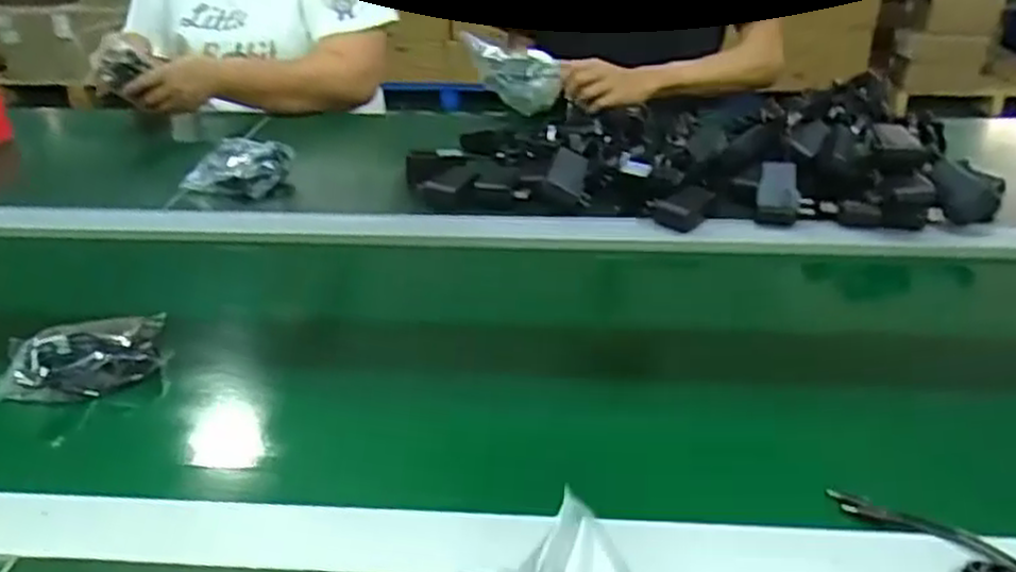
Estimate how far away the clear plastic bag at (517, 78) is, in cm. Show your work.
Endpoints: (461, 40), (559, 65)
Real size ≈ 14.9 cm
Apparent size = √((559 − 461)² + (65 − 40)²) = 101 px
Focal length ≈ 780 px
Depth = focal length × real size / apparent size = 780 × 14.9 / 101 = 115.1 cm
